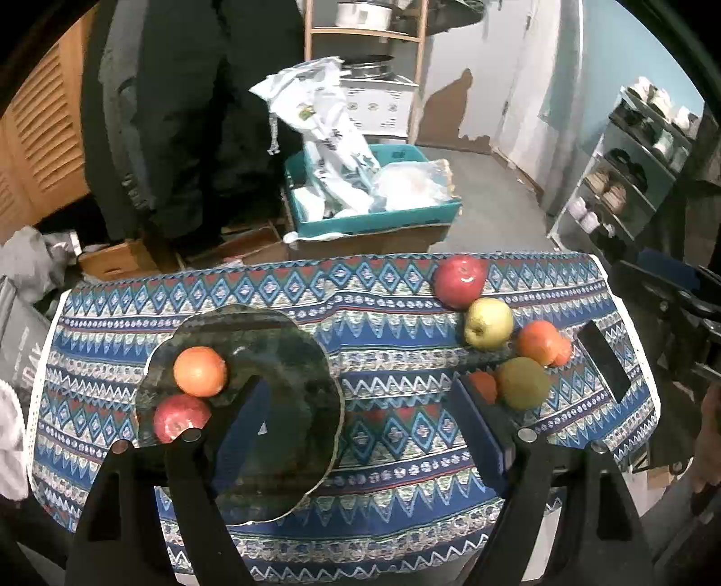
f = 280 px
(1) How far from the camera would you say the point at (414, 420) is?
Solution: About 27.8 centimetres
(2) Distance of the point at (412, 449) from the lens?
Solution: About 25.6 centimetres
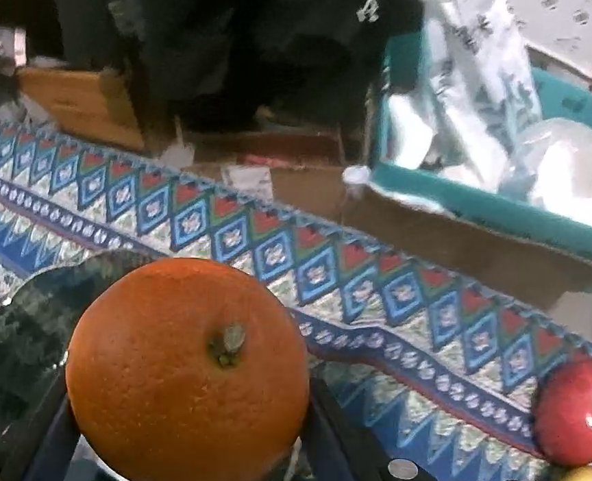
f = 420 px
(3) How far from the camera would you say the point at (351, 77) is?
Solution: About 54.2 centimetres
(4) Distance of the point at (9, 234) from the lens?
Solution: About 33.2 centimetres
